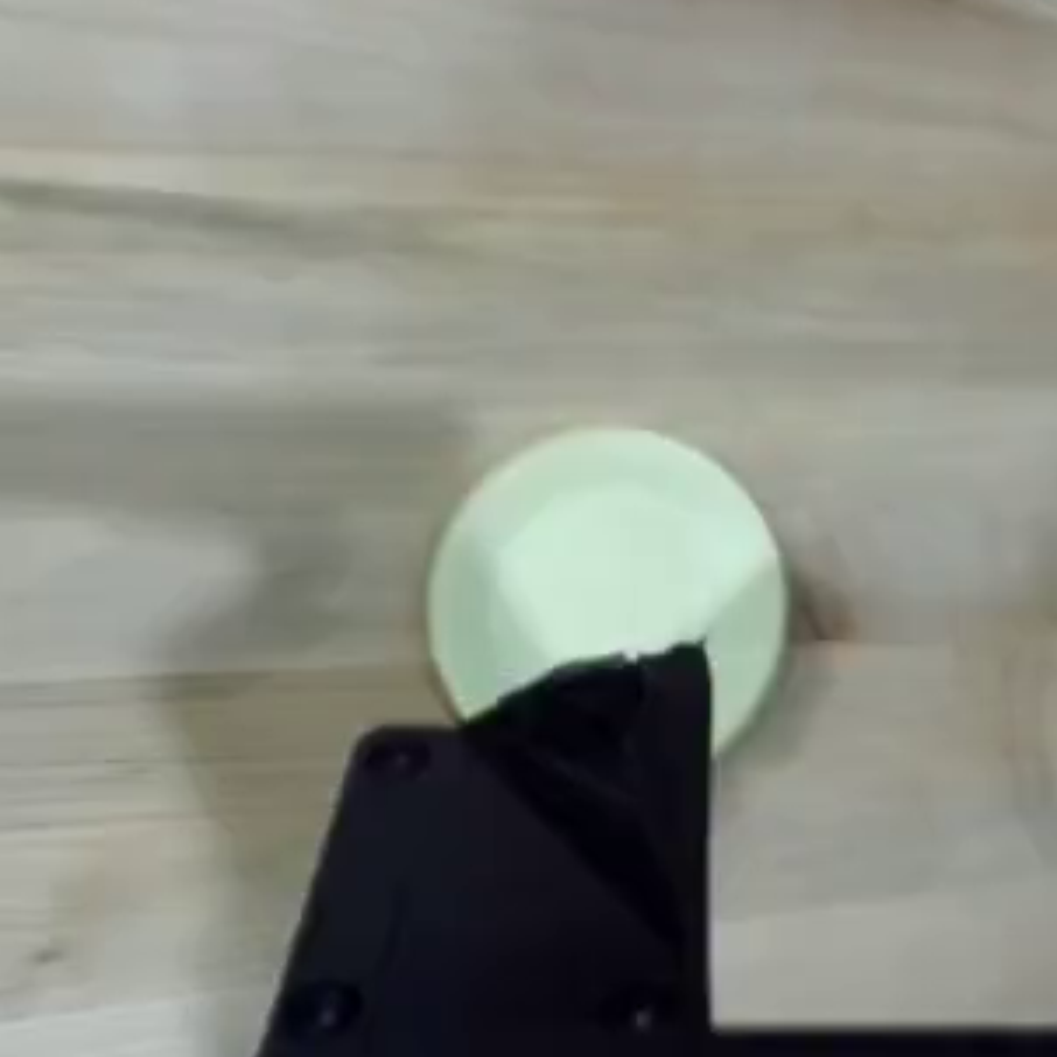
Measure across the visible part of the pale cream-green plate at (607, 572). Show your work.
Actual size ≈ 11.7 cm
Edges: (433, 558), (790, 607)
Size in pixels = √((790 − 433)² + (607 − 558)²) = 360 px
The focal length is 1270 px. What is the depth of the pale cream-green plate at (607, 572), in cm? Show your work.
Distance = focal length × actual size / size in pixels = 1270 × 11.7 / 360 = 41.3 cm
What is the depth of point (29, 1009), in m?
0.35
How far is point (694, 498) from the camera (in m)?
0.41
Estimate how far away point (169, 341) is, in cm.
36.1
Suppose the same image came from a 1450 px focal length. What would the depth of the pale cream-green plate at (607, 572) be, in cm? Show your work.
Distance = focal length × actual size / size in pixels = 1450 × 11.7 / 360 = 47.1 cm
